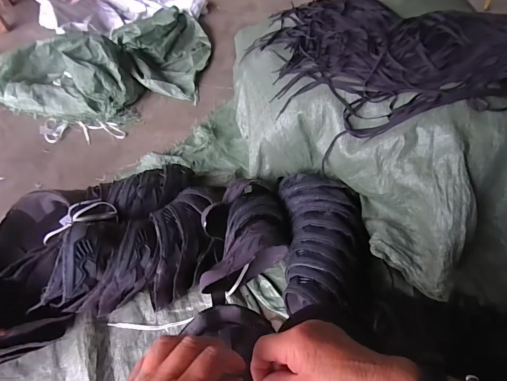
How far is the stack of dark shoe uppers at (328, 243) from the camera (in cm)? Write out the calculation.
Endpoints: (319, 173), (325, 306)
Real size ~ 30.8 cm
Size in pixels = sqrt((325 - 319)**2 + (306 - 173)**2) = 133 px
Focal length ~ 330 px
Depth = focal length * real size / size in pixels = 330 * 30.8 / 133 = 76.4 cm
